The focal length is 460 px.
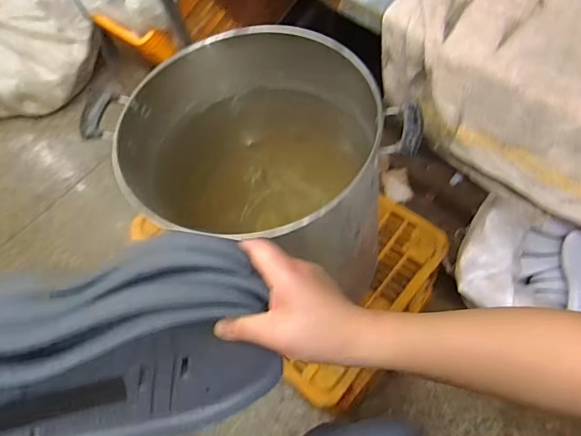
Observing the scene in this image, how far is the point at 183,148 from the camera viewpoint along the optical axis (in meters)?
0.880

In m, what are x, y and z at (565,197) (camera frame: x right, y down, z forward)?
(0.399, -0.030, 0.620)

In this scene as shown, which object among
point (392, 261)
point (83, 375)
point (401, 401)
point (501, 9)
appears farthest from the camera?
point (401, 401)

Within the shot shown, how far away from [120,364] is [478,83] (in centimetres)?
52.9

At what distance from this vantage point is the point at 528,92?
546mm

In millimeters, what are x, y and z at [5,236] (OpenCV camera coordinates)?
(-1005, 59, 1798)

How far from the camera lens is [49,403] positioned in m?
0.374

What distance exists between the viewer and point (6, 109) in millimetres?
1927

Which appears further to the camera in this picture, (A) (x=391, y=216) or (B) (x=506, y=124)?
(A) (x=391, y=216)

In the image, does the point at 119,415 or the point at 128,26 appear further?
the point at 128,26

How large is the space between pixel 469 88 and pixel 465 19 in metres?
0.095

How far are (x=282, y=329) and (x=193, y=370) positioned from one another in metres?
0.091

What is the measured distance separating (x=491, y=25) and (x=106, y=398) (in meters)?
0.612

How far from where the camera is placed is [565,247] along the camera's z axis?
1.097 meters

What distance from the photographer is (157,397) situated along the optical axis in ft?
1.305

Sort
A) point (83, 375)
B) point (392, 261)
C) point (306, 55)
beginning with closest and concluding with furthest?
point (83, 375)
point (306, 55)
point (392, 261)

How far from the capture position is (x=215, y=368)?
396 mm

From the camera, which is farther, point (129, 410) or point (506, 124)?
point (506, 124)

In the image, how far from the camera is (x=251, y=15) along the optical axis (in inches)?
59.70

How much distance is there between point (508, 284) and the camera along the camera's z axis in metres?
0.873

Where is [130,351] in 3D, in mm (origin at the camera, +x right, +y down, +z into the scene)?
(-120, 102, 380)

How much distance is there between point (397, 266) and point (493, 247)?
0.744ft

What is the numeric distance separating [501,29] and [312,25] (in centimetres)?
110.9
